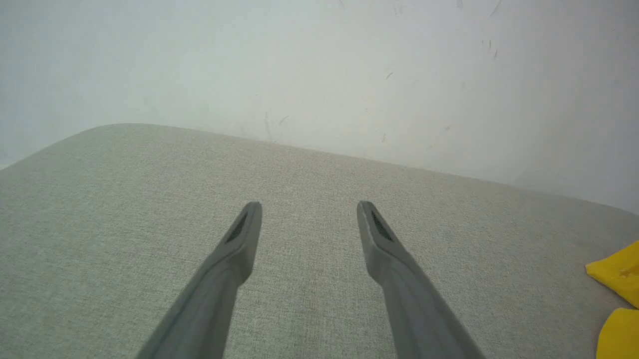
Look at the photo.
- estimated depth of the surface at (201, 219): 23 centimetres
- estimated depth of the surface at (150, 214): 23 centimetres
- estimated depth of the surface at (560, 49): 42 centimetres
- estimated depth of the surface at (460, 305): 19 centimetres
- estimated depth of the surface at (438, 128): 53 centimetres
